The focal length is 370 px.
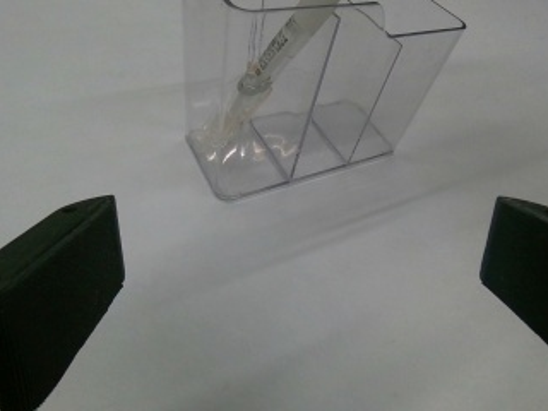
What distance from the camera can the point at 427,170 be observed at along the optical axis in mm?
241

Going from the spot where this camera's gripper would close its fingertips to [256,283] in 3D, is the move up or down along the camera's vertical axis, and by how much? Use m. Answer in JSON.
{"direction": "down", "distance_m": 0.034}

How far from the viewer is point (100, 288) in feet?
0.266

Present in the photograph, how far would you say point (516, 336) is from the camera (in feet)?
0.581

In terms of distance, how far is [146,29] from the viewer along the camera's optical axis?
0.287 m

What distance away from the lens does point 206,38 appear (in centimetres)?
14.5

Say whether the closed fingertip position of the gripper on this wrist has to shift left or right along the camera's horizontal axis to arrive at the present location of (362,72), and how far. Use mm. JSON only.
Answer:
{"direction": "right", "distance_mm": 29}

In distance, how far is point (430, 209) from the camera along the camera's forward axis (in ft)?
0.722

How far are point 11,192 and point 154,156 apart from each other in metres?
0.070

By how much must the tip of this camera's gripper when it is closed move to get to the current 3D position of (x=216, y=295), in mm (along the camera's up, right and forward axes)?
(-38, -36, 54)

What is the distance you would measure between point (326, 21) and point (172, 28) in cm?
20.3

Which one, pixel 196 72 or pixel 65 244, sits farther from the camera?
pixel 196 72

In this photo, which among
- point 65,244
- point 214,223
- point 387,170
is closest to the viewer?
point 65,244

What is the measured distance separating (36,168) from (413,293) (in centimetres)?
20.1

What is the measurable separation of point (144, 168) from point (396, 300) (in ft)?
0.482

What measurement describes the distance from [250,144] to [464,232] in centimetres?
13.5

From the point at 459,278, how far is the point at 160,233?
0.507 feet

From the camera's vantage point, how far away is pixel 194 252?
0.578 ft

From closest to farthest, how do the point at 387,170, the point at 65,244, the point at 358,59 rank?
1. the point at 65,244
2. the point at 358,59
3. the point at 387,170

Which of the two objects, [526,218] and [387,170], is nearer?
[526,218]

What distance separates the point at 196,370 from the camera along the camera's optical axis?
14.4cm

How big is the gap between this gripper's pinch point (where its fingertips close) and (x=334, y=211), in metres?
0.097

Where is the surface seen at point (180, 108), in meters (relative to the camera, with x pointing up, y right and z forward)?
(0.062, -0.059, 0.237)

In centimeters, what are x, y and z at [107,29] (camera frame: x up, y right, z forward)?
(13.2, -12.6, 27.9)

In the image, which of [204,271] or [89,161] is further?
[89,161]

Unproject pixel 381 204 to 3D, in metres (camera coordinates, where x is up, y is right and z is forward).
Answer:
(0.001, 0.062, 0.215)

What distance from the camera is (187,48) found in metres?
0.173
